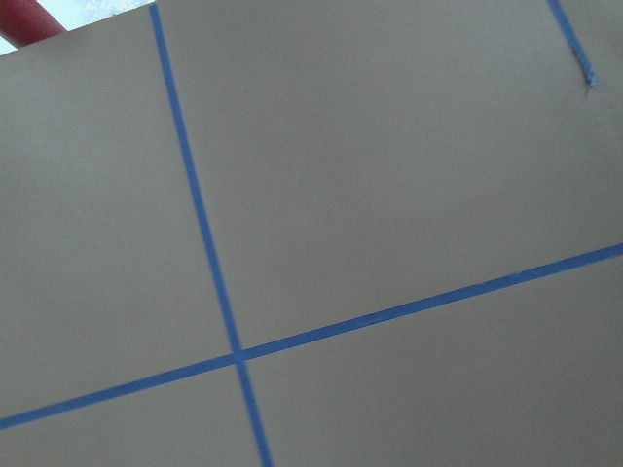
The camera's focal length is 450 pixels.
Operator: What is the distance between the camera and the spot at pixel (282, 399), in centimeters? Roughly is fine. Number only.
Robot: 41
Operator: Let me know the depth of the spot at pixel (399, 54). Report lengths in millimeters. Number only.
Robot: 457
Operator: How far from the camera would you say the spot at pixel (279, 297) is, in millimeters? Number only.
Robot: 426
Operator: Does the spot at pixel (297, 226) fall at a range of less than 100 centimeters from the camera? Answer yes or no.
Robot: yes
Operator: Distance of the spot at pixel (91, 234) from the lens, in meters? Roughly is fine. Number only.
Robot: 0.46
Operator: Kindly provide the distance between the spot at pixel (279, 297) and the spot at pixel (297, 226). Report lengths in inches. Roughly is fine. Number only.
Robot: 3
